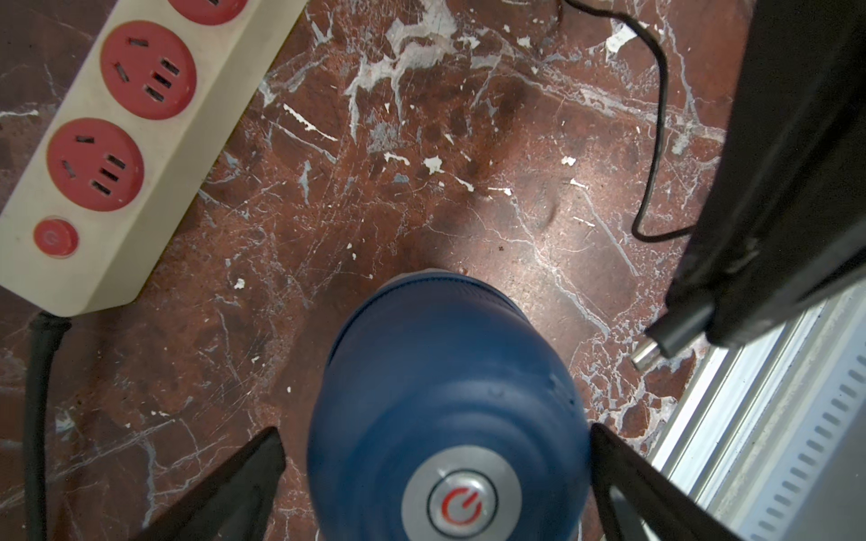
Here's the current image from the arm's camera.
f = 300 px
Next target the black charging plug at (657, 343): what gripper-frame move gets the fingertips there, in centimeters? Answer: 5.4 cm right, then 4.1 cm up, then 0.5 cm back
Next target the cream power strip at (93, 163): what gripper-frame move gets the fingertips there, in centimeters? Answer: 14.5 cm left, then 6.7 cm up, then 7.3 cm forward
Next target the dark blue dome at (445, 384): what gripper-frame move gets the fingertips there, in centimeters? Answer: 0.3 cm right, then 3.2 cm up, then 0.9 cm back
